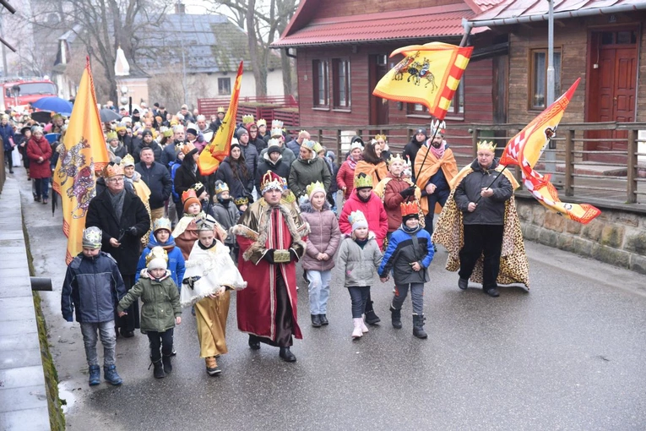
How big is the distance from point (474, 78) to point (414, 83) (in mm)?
10713

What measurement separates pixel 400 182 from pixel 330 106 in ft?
57.2

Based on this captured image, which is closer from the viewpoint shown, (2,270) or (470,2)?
(2,270)

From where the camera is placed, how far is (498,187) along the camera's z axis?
10.0 m

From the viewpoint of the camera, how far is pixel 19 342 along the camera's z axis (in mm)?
6449

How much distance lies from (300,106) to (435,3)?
28.2ft

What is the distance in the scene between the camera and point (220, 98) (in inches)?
1991

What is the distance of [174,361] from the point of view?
8195 millimetres

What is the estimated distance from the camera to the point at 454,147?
2023 centimetres

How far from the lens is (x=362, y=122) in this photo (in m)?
25.9

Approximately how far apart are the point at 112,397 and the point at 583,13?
11.0 m

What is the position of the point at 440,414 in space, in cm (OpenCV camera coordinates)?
(91, 154, 670)

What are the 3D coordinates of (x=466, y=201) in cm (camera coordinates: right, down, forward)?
(166, -16, 1005)

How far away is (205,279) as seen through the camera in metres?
7.90

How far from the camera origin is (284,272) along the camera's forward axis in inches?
323

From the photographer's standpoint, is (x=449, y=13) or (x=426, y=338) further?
(x=449, y=13)

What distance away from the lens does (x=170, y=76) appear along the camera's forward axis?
2095 inches

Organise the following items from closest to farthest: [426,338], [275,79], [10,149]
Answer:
[426,338] < [10,149] < [275,79]

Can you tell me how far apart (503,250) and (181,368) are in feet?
13.7

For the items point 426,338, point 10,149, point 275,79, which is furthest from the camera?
point 275,79

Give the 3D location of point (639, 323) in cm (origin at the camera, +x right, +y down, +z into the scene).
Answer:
(323, 110, 884)

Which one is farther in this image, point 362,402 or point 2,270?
point 2,270

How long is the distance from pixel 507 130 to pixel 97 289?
9826mm
